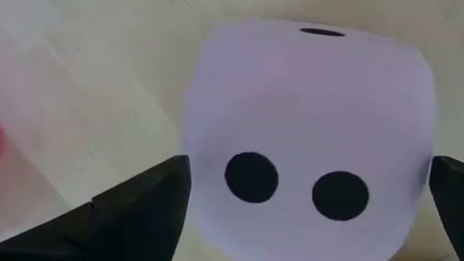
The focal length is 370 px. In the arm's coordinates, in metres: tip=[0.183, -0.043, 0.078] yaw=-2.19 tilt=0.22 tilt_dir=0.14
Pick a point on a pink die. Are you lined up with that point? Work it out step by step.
Pink die: pixel (310, 110)
Going straight down, the gripper lands at: (308, 157)
Gap right in the picture ≈ 0.001 m
Gap up in the picture ≈ 0.016 m
Picture right, in the arm's axes = (cos(yaw), sin(yaw)) = (cos(-2.19), sin(-2.19)) = (-0.580, -0.814)
Picture up, in the arm's axes = (-sin(yaw), cos(yaw)) = (0.814, -0.580)
Move = gap right · picture right + gap up · picture up = 0.001 · (-0.580, -0.814) + 0.016 · (0.814, -0.580) = (0.012, -0.010) m
Goal = tip + move = (0.183, -0.043) + (0.012, -0.010) = (0.195, -0.053) m
Distance to move = √(0.012² + (-0.010)²) = 0.016 m
Lined up (within 0.02 m)? 0.016 < 0.02, so yes
